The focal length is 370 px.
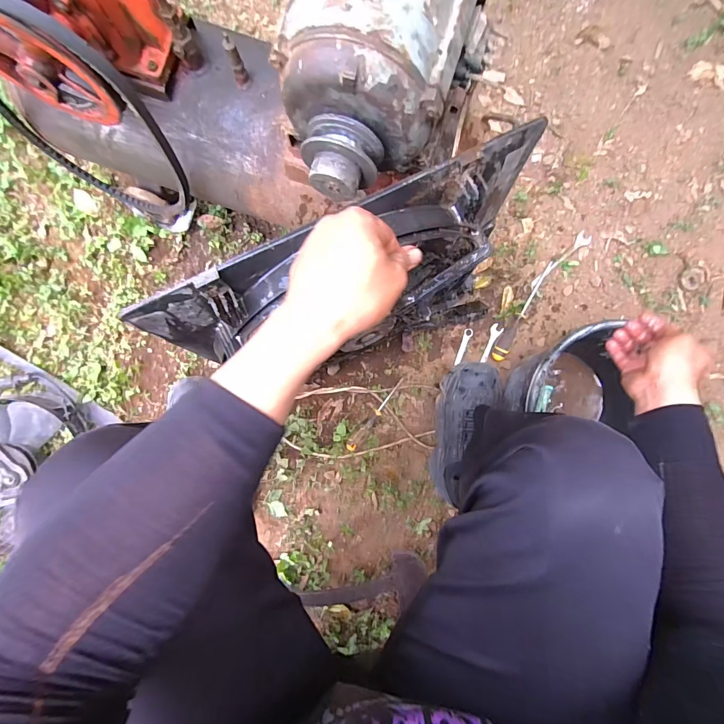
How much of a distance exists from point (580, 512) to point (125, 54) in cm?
64.8

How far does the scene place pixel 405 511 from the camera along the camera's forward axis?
0.763m

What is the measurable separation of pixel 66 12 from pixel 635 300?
38.81 inches

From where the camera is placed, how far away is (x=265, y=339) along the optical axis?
0.808 ft

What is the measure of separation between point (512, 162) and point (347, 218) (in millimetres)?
246

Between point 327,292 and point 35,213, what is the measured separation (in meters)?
0.826

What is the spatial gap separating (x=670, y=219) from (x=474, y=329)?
47.0cm

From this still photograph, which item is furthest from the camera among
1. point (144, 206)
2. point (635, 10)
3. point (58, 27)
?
point (635, 10)

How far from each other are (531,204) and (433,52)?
0.574 meters

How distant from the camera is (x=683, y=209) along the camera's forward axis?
2.536 feet

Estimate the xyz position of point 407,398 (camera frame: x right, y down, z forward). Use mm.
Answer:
(95, 77, 771)

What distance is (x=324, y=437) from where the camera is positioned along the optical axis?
0.756 m

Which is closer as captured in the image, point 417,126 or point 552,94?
point 417,126

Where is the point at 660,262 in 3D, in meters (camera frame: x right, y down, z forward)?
(0.628, -0.209, 0.771)

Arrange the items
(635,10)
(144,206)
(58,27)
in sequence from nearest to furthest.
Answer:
(58,27) < (144,206) < (635,10)

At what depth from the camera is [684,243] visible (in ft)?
2.531

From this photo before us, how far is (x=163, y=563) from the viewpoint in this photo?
0.196m

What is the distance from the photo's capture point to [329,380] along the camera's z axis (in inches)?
29.84

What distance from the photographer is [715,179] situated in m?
0.770

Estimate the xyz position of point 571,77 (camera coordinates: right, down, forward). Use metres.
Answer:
(0.437, -0.595, 0.766)

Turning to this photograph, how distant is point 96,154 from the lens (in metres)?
0.556

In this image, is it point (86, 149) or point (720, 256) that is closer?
point (86, 149)

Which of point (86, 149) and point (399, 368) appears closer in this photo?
point (86, 149)
